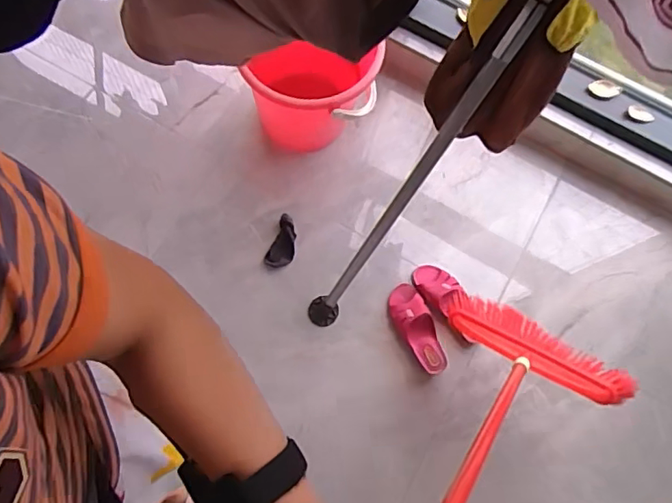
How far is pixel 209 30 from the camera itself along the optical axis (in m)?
0.42

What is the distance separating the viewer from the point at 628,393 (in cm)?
106.6

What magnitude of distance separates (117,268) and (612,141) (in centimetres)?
156.2

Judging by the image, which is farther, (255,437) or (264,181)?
(264,181)

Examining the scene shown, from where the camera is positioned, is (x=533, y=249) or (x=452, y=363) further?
(x=533, y=249)

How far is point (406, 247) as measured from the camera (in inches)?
79.83

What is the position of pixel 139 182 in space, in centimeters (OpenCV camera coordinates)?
(-53.1, -18.7, 143.1)

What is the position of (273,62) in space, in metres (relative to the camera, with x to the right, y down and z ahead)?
(-0.191, -0.572, 1.638)

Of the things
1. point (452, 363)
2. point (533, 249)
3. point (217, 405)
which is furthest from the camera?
point (533, 249)

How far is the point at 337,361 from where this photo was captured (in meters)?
1.33

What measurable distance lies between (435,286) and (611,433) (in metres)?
0.54

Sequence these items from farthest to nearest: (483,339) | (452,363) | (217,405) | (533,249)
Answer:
(533,249) > (452,363) > (483,339) > (217,405)

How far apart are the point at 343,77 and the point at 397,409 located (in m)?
1.00

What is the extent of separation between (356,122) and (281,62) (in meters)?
0.29

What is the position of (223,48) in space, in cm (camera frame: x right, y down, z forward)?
(-9.7, -17.4, 46.1)

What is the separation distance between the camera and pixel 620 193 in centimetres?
158.6

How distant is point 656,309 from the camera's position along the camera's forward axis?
4.770 feet

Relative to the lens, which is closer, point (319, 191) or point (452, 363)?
point (452, 363)

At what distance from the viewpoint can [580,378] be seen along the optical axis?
100.0 cm

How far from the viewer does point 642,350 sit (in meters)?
1.40

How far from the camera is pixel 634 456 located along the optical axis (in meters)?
1.30

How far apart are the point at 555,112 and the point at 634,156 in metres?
0.24

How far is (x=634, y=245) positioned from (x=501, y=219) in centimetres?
37.9
